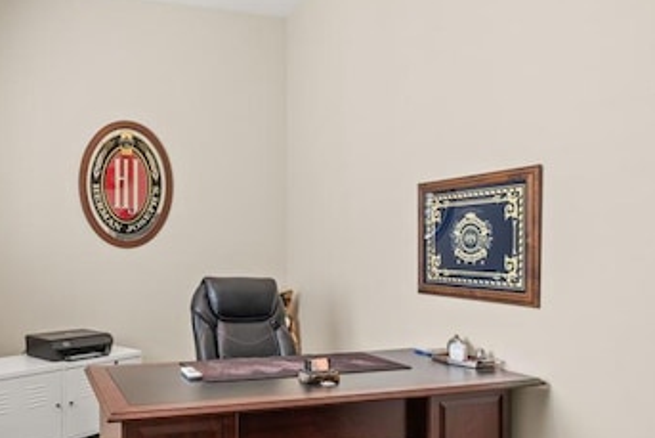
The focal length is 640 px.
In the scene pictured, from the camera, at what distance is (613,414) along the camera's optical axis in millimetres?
2397

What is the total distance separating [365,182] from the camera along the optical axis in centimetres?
391

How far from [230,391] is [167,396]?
0.77ft

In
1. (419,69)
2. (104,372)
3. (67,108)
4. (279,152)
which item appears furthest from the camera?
(279,152)

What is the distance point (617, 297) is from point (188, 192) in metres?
3.02

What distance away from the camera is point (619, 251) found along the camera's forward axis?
240cm

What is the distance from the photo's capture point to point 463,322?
309 cm

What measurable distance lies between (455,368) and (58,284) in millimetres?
2693

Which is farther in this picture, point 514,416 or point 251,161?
point 251,161

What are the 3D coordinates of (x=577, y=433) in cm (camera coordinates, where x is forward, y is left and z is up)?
(254, -92, -81)

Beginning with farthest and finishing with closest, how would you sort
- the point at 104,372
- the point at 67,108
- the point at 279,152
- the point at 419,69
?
the point at 279,152
the point at 67,108
the point at 419,69
the point at 104,372

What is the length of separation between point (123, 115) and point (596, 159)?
3094 mm

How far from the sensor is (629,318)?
2364 mm

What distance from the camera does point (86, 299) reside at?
13.8 feet

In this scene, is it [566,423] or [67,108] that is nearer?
[566,423]

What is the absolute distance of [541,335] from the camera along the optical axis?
269 cm

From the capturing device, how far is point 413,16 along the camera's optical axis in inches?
138

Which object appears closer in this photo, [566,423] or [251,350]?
[566,423]

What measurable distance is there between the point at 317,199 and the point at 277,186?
55 centimetres

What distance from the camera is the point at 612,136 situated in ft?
8.02

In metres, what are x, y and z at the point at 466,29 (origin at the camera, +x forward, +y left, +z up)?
(3.12, -0.62, 0.87)

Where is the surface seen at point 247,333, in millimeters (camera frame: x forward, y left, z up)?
(3493, 449, -634)

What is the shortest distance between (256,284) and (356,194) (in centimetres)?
86
